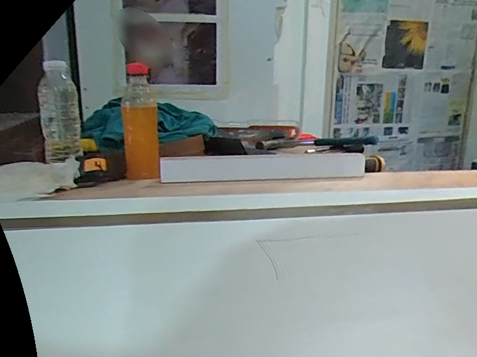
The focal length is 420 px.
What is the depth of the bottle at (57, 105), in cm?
64.4
